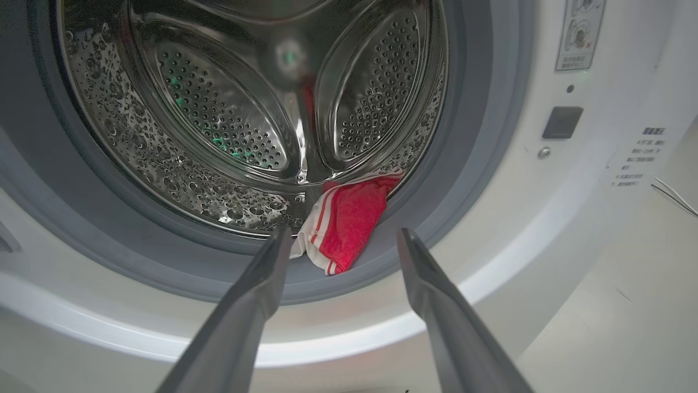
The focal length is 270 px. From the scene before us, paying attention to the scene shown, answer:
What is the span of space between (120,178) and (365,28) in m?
0.371

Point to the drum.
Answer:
(218, 108)

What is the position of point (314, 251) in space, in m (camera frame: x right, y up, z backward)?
(-0.032, -0.038, -0.238)

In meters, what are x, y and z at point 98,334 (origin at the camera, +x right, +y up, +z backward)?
(-0.207, -0.103, -0.210)

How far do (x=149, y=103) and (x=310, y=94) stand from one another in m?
0.248

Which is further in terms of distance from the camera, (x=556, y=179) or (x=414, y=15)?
(x=414, y=15)

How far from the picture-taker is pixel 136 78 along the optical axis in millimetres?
386

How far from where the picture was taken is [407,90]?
461 millimetres

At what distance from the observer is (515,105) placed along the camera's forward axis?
0.154m

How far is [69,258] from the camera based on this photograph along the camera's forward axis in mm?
176

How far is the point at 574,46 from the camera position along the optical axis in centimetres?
14.1

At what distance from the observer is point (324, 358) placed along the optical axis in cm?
26.3

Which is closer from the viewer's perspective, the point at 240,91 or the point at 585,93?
the point at 585,93

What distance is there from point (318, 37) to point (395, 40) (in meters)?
0.121

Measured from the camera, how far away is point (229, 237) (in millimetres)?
259

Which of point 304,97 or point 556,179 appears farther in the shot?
point 304,97

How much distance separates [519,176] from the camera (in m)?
0.188

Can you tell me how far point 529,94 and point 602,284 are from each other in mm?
736
